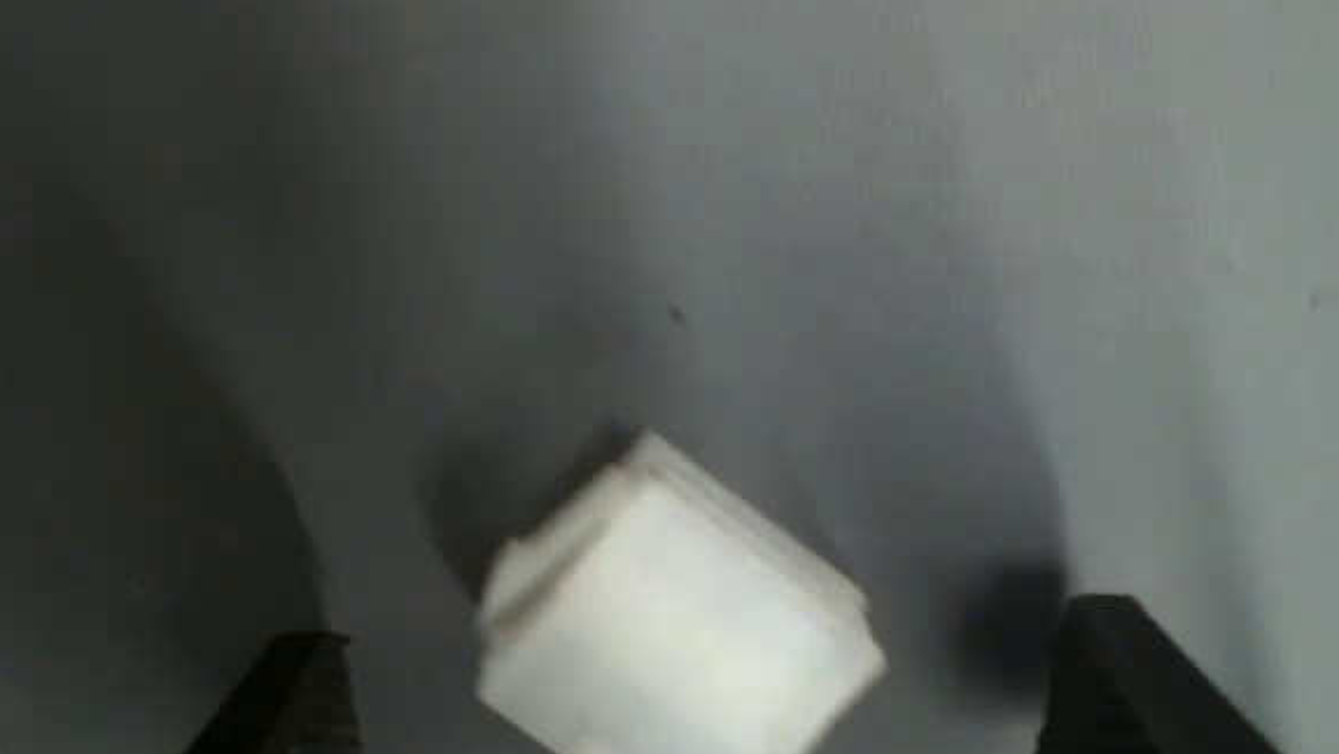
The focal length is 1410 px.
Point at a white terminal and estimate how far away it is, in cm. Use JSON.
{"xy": [677, 664], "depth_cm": 11.6}
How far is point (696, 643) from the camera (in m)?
0.116
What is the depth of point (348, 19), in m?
0.113
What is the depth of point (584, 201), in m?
0.117
